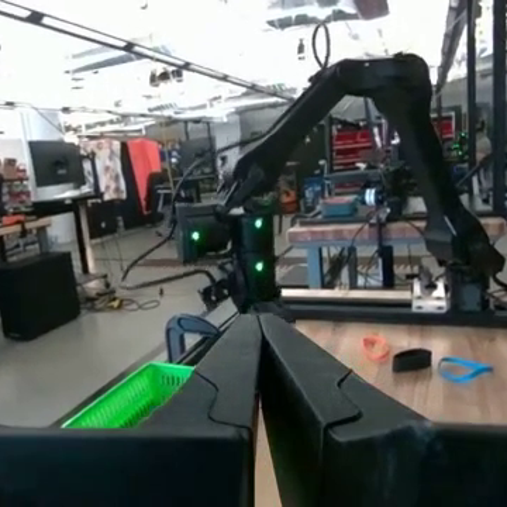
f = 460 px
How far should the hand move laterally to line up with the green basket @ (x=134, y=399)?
Left by 10.7 cm.
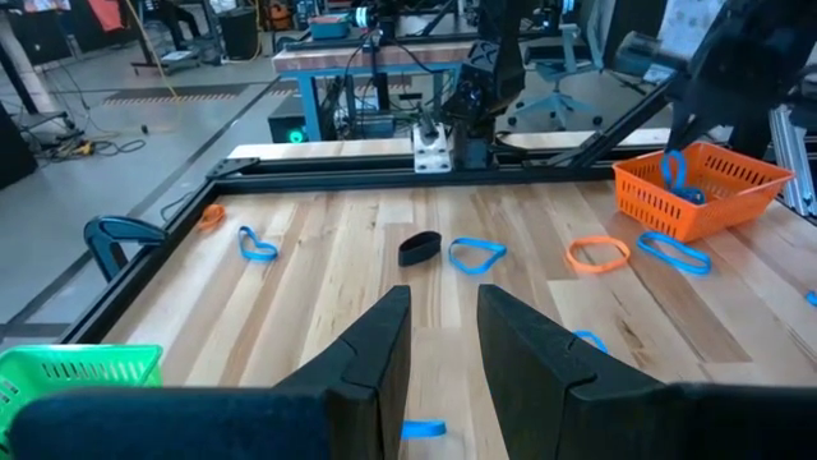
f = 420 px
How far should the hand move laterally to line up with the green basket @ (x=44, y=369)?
Left by 26.8 cm.
